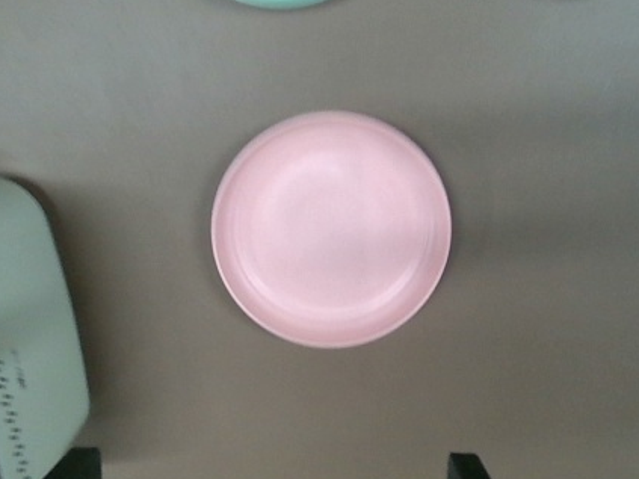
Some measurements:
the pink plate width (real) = 202 millimeters
